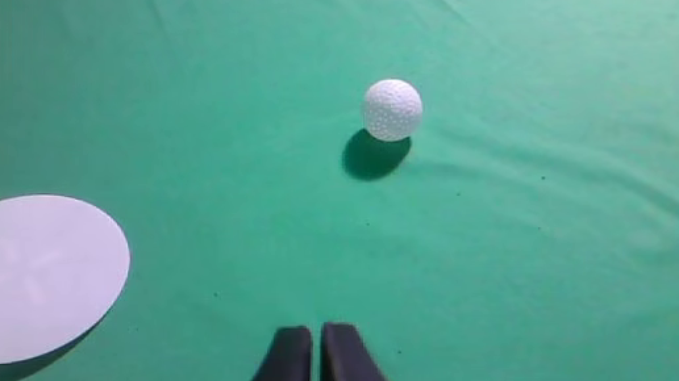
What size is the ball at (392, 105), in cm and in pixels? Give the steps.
Physical size ~ 3.8 cm
Edges: (392, 79), (392, 141)
Size in pixels = 141 - 79 = 62 px
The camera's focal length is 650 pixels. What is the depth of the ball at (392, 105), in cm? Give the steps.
Distance from the camera = focal length * physical size / size in pixels = 650 * 3.8 / 62 = 39.8 cm
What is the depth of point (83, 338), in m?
0.342
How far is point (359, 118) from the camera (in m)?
0.444
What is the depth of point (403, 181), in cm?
40.0
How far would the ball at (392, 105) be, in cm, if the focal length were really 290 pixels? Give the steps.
Distance from the camera = focal length * physical size / size in pixels = 290 * 3.8 / 62 = 17.8 cm
